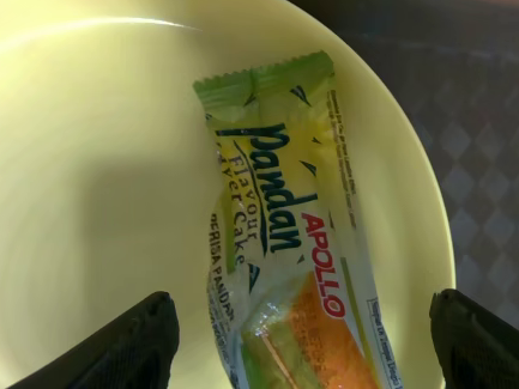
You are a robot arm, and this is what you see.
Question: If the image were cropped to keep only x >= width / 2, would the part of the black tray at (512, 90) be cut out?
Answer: no

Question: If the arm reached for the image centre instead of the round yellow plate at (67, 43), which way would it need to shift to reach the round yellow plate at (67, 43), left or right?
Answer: left

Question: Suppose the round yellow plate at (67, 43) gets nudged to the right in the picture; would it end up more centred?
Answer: yes

